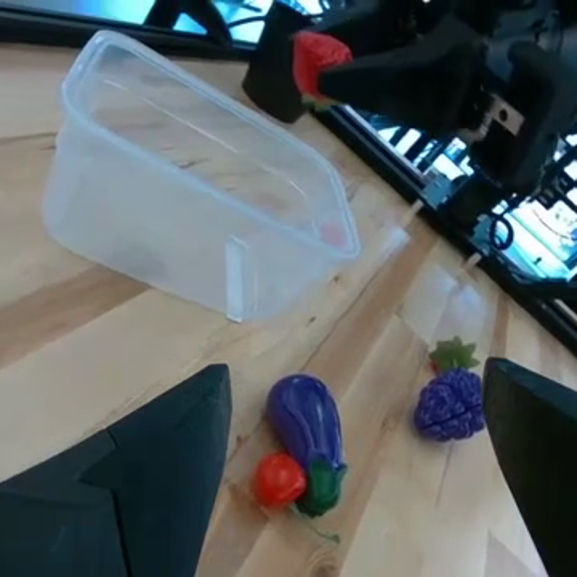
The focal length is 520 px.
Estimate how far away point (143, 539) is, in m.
0.065
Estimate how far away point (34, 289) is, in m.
0.253
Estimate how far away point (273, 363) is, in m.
0.326
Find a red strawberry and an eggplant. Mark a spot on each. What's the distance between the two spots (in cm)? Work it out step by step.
Red strawberry: pixel (321, 50), depth ≈ 25.2 cm
Eggplant: pixel (303, 415), depth ≈ 27.5 cm
Offset across the image ≈ 18.4 cm
Depth offset = 27.5 - 25.2 = 2.3 cm
Distance = sqrt(offset across the image^2 + depth offset^2) = sqrt(18.4^2 + 2.3^2) = 18.5 cm
